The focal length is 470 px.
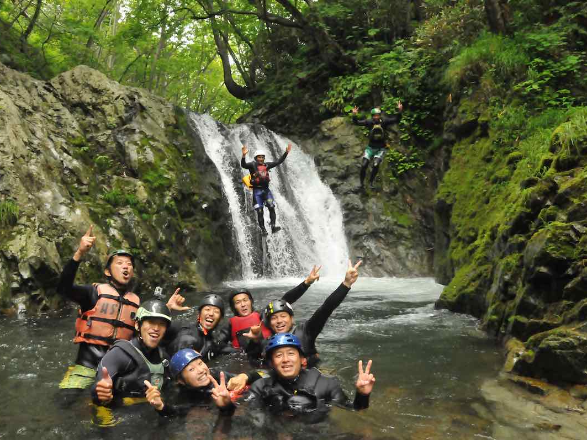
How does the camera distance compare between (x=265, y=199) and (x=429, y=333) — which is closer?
(x=429, y=333)

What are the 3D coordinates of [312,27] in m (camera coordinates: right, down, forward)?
(0.67, -6.77, 16.62)

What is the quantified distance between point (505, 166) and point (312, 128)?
9147 millimetres

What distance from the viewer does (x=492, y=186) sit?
9.15m

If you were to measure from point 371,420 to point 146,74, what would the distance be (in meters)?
24.2

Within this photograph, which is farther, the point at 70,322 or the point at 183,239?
the point at 183,239

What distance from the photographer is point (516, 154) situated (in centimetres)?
876

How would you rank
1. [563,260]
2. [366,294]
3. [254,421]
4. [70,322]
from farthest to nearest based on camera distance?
[366,294]
[70,322]
[563,260]
[254,421]

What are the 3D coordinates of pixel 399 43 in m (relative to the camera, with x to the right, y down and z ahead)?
(3.67, -6.11, 16.51)

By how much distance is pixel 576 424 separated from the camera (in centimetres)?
358

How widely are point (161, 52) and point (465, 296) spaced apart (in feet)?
68.4

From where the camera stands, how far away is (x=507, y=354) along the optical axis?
5.27 meters

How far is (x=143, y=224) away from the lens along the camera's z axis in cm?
1083

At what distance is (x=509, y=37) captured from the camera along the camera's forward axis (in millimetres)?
11188

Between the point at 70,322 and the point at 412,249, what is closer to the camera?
the point at 70,322

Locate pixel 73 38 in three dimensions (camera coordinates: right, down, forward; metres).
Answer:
(-7.72, -6.37, 16.34)

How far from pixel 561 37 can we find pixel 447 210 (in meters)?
4.22

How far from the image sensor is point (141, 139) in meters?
12.6

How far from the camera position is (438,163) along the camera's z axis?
14490 millimetres

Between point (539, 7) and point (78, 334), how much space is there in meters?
11.8

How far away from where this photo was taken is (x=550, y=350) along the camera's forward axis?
171 inches

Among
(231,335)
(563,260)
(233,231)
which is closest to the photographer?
(563,260)

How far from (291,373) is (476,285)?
4.49 metres
